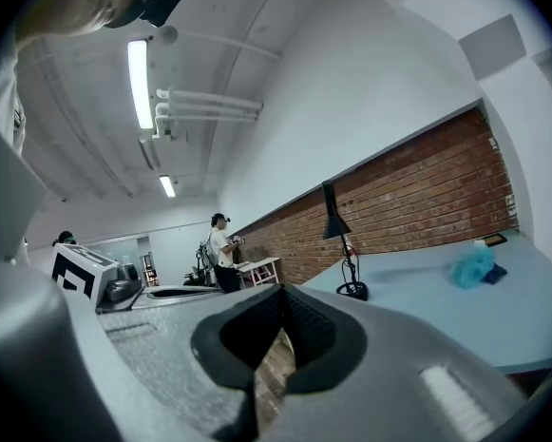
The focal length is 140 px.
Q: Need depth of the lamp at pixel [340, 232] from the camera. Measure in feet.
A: 1.8 feet.
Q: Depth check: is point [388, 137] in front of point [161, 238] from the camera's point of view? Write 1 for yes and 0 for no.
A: 1
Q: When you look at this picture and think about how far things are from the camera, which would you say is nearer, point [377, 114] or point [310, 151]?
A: Should be point [377, 114].
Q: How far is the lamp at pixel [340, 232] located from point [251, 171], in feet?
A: About 6.2 feet, straight-line.
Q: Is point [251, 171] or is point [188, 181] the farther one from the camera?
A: It's point [188, 181].
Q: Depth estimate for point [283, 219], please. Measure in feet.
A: The depth is 6.2 feet.
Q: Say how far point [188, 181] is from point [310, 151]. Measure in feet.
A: About 12.5 feet apart.
